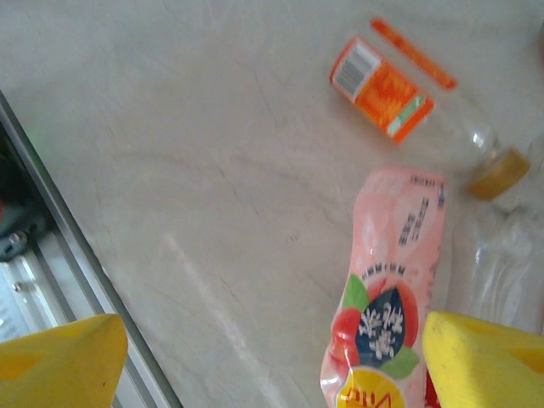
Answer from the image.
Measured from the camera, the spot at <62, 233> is 34 cm away.
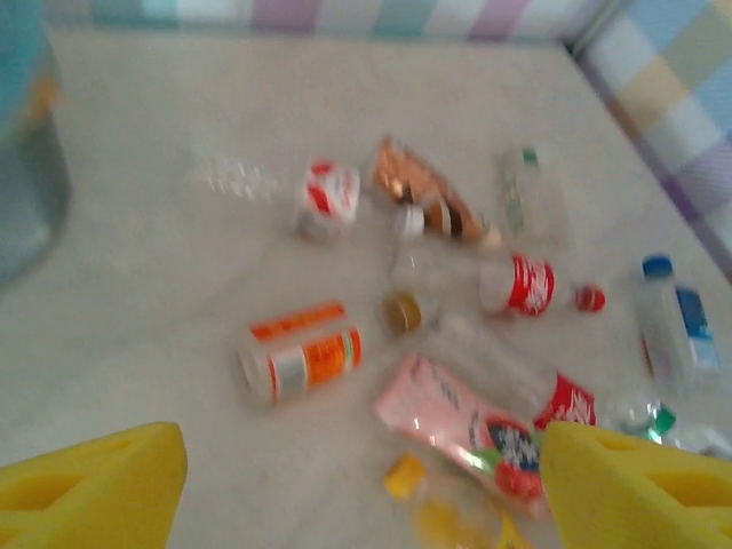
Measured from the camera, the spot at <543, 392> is 38 cm away.
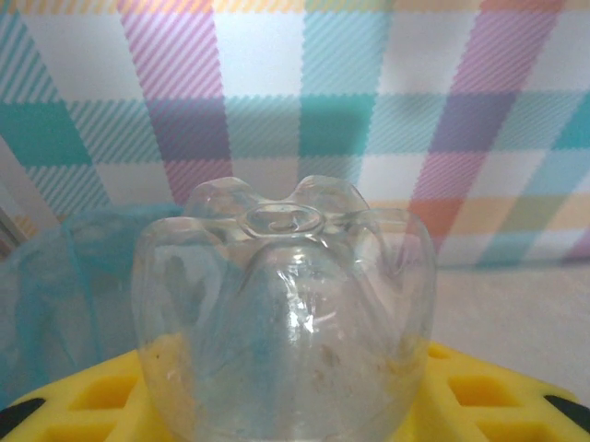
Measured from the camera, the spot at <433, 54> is 39 cm away.
